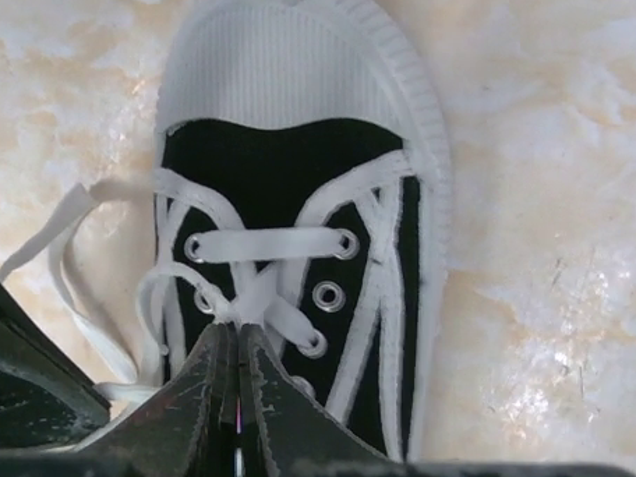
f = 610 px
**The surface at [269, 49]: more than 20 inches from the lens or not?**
no

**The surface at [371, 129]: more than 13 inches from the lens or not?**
no

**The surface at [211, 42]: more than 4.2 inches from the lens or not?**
yes

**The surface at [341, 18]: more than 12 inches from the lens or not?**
no

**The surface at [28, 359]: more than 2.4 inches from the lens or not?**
yes

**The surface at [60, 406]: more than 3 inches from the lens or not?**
yes

